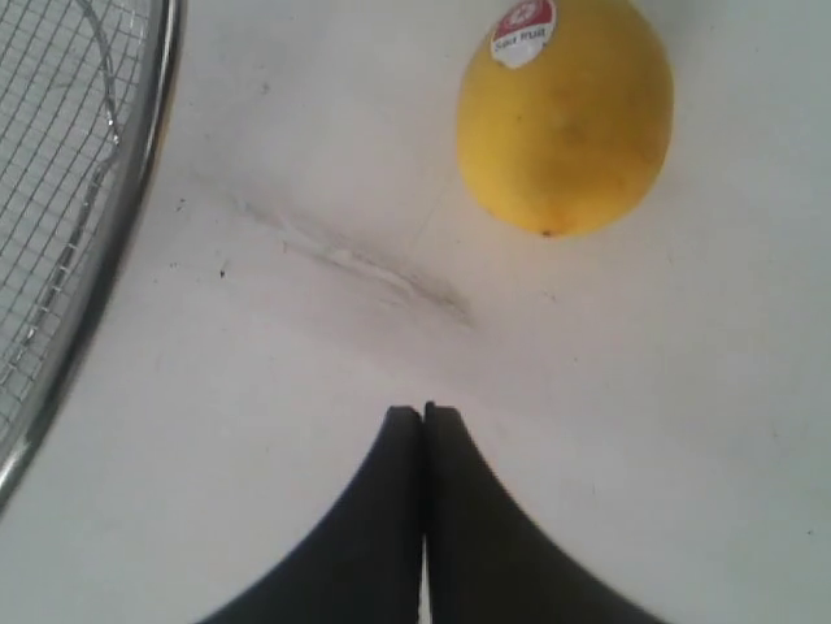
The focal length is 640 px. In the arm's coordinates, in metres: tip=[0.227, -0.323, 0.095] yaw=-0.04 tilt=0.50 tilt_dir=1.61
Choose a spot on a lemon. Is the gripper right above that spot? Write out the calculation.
Lemon: pixel (564, 116)
Where the gripper would land: (427, 422)
Offset right in the image ≈ 0.031 m
Offset up in the image ≈ 0.072 m
Image right, in the arm's axes = (cos(yaw), sin(yaw)) = (cos(-0.04), sin(-0.04)) = (0.999, -0.040)
Image up, in the arm's axes = (-sin(yaw), cos(yaw)) = (0.040, 0.999)
Move = offset right × image right + offset up × image up = 0.031 × (0.999, -0.040) + 0.072 × (0.040, 0.999) = (0.034, 0.071) m
New position = tip + move = (0.227, -0.323) + (0.034, 0.071) = (0.261, -0.252) m
Distance to move = √(0.034² + 0.071²) = 0.079 m
Lined up (within 0.02 m)? 0.079 ≥ 0.02, so no
